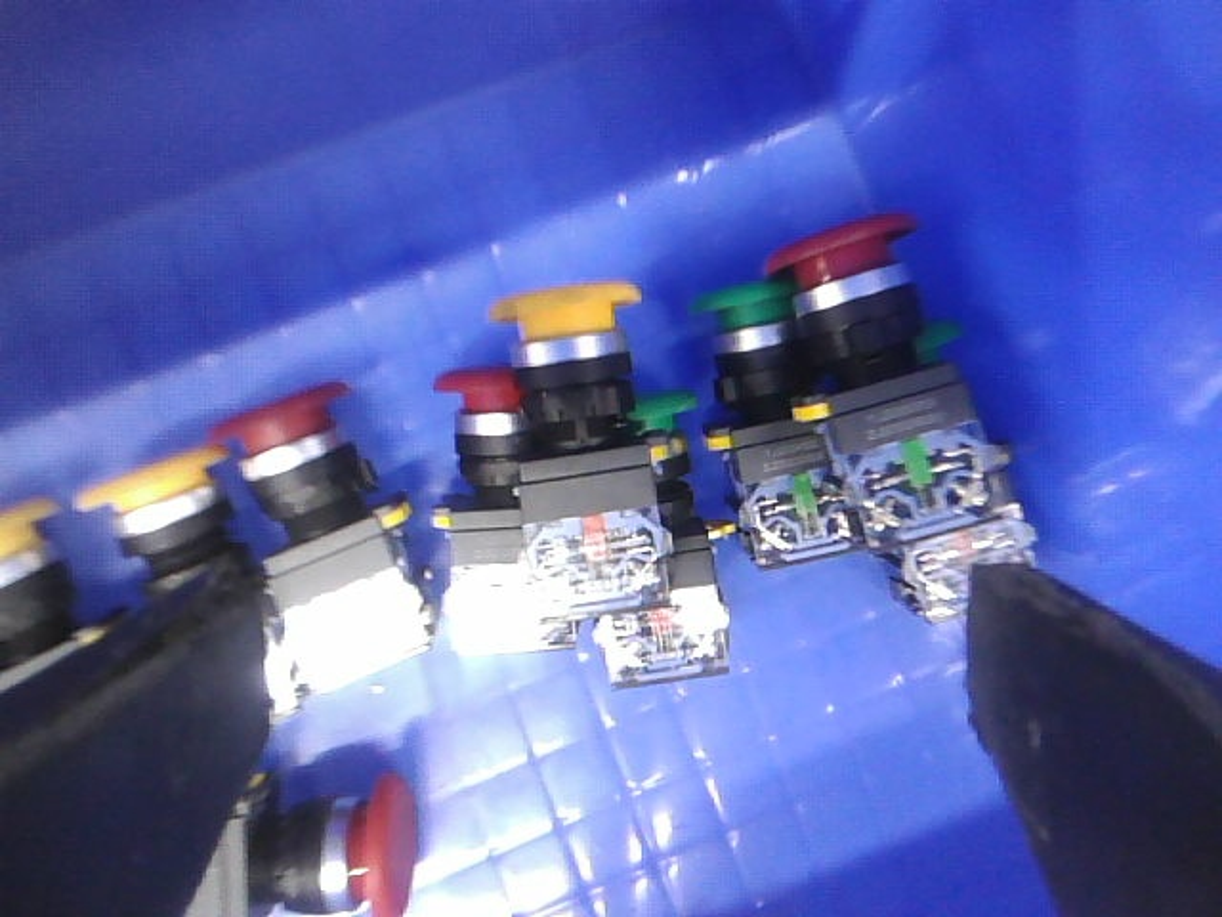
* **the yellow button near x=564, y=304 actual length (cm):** 3.3
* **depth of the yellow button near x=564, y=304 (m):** 0.213
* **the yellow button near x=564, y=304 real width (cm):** 1.2
